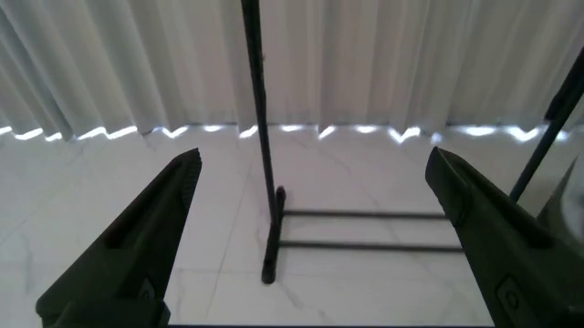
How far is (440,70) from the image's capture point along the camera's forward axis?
1300 millimetres

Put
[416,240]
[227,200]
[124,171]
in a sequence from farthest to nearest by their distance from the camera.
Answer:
[124,171] > [227,200] > [416,240]

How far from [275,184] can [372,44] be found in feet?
2.457

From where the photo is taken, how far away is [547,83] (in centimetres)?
130.5

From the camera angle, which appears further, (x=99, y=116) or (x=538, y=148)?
(x=99, y=116)

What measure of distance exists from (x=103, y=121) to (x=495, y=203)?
177.9 cm

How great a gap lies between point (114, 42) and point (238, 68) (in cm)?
56.4

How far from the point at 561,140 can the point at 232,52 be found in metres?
1.613

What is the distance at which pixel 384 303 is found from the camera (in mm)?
801

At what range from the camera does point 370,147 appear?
55.82 inches

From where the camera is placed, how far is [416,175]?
123.8 centimetres

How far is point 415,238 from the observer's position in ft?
3.211

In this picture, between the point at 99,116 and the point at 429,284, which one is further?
the point at 99,116

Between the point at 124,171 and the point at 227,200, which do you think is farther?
the point at 124,171

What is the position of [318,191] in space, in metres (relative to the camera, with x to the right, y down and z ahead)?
(0.107, 0.109, 1.182)

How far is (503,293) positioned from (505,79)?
1569mm

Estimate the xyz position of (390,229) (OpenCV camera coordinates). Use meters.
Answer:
(0.341, 0.223, 1.014)

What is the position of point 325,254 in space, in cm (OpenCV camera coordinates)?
(10.8, 28.8, 93.7)

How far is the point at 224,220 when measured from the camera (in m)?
1.072

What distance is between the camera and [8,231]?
3.481ft

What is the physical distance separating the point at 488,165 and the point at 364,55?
73.1cm

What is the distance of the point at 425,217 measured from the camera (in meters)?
1.040

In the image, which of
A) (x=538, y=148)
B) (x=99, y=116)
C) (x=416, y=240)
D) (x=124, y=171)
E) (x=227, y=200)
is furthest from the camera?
(x=99, y=116)
